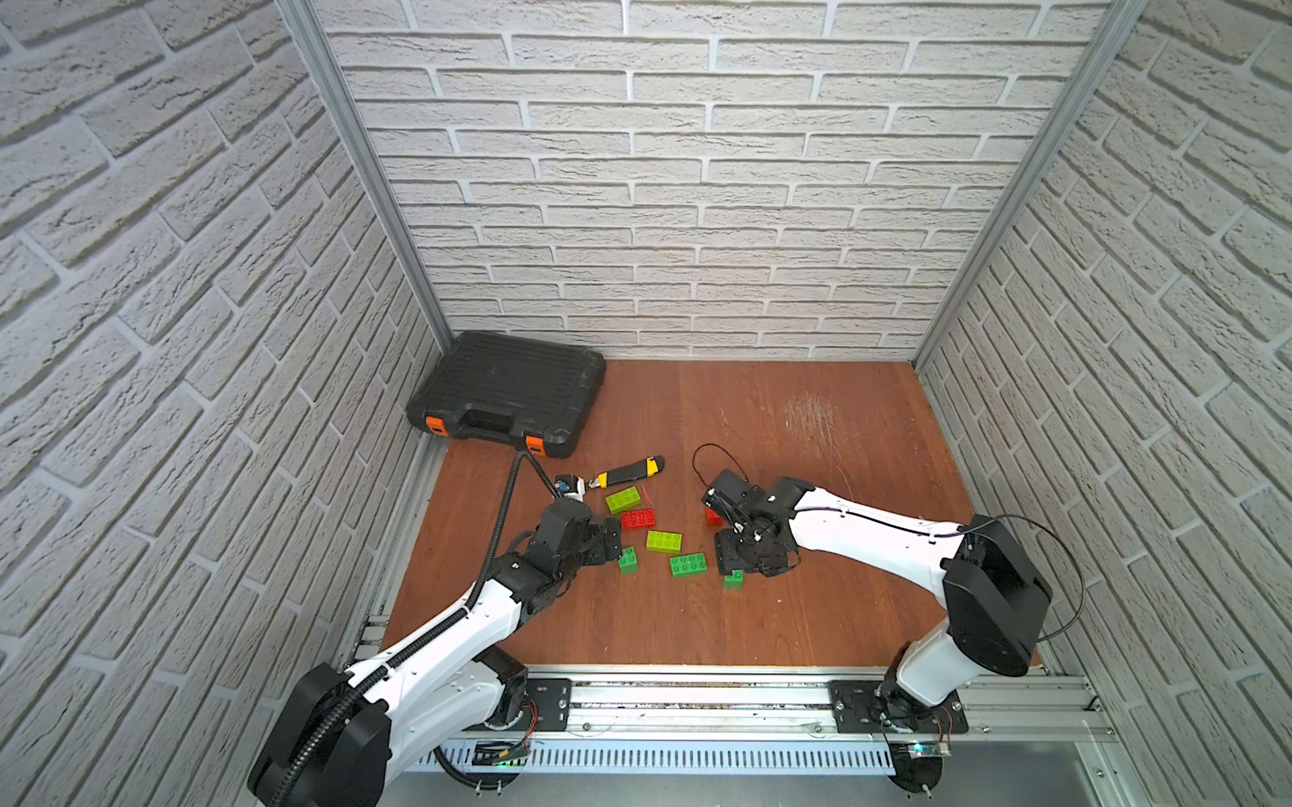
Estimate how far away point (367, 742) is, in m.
0.397
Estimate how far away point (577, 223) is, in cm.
99.2
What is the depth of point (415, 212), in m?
0.969
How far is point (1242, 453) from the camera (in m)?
0.566
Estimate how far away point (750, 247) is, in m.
1.041
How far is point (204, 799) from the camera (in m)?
0.595
